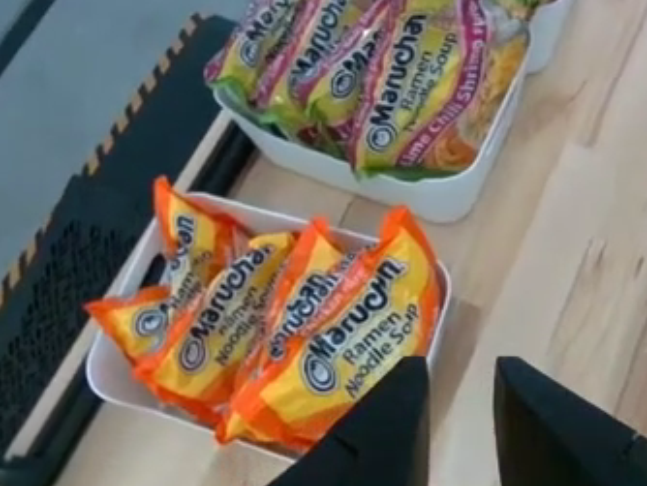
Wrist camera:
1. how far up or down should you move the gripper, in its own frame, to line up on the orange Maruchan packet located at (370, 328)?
down 83 mm
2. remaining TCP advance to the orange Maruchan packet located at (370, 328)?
207 mm
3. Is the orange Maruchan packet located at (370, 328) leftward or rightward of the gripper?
left
